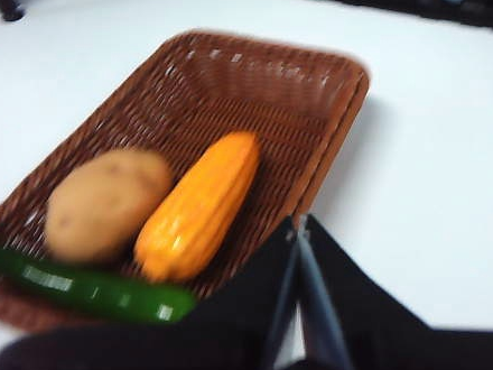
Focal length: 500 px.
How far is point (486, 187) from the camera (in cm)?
39.9
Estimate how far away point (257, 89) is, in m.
0.47
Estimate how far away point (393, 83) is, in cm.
50.0
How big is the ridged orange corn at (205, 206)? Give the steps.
True span ≈ 12.4 cm
Edge pixels: (148, 278), (257, 143)
Span in pixels = √((257 − 148)² + (278 − 143)²) = 174 px
